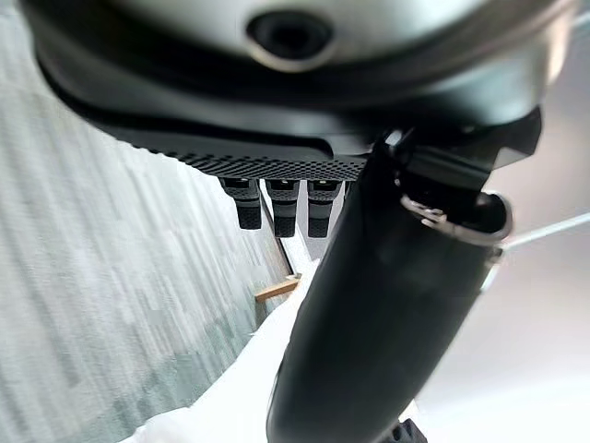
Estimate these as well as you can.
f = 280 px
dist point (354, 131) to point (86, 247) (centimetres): 90.2
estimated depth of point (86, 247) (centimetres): 73.8
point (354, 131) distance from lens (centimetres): 6.3
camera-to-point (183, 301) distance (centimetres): 98.7
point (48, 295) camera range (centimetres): 62.5
